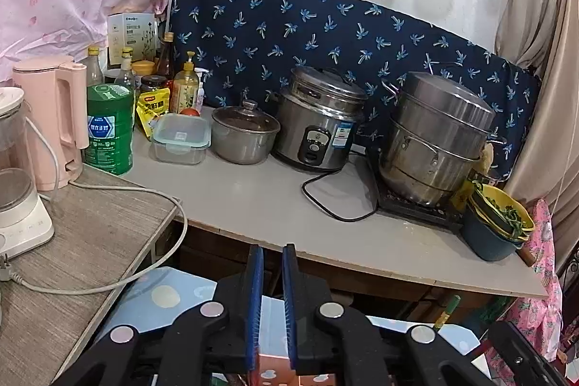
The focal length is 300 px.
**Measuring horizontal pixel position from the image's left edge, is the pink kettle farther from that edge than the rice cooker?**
No.

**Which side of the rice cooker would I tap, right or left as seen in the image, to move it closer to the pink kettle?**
Right.

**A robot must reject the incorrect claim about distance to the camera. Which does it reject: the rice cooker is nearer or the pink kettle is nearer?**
The rice cooker is nearer.

